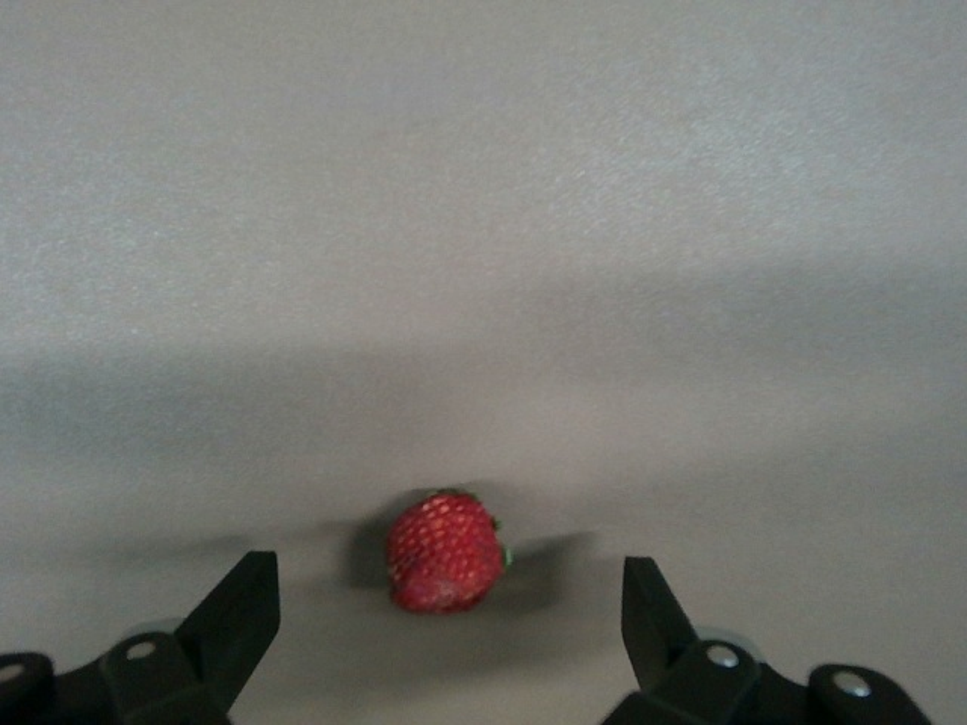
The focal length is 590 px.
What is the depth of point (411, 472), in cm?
16.2
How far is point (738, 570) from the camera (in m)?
0.171
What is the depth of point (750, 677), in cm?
9.9
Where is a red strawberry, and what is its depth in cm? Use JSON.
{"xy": [447, 558], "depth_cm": 13.9}
